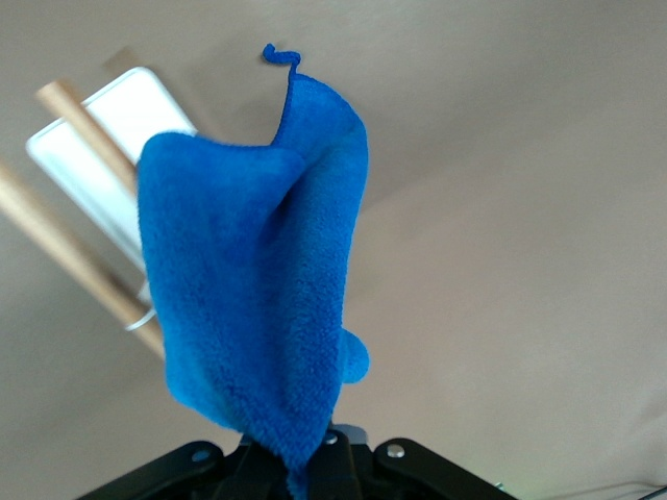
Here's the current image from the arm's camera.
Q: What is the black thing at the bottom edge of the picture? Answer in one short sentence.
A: It is the gripper holding the cloth.
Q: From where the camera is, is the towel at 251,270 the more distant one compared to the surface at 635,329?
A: No.
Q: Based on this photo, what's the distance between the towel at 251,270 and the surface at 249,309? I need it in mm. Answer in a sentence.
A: Between the towel at 251,270 and the surface at 249,309, the distance is 19 millimetres.
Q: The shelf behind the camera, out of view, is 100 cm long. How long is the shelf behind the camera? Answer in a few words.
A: 100 cm
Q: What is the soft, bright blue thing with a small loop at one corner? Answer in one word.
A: Towel
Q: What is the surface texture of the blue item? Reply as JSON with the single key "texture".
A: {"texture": "fuzzy"}
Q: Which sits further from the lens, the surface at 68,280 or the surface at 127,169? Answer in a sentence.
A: Of the surface at 127,169 and the surface at 68,280, the one with the larger depth is the surface at 68,280.
